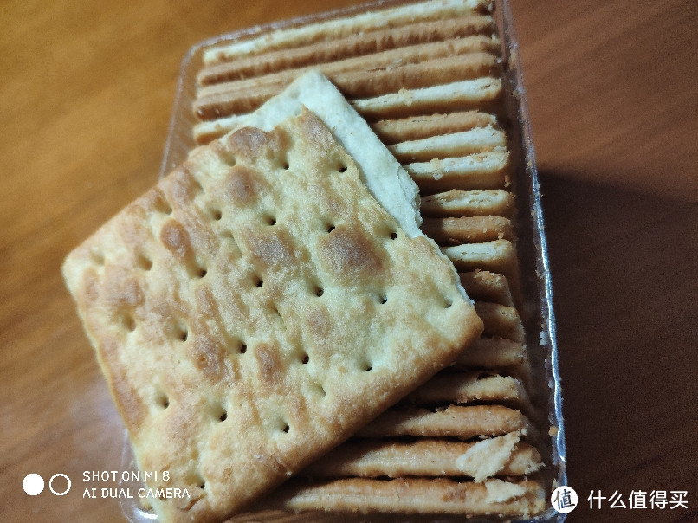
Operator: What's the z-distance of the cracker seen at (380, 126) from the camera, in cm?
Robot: About 14.1 cm.
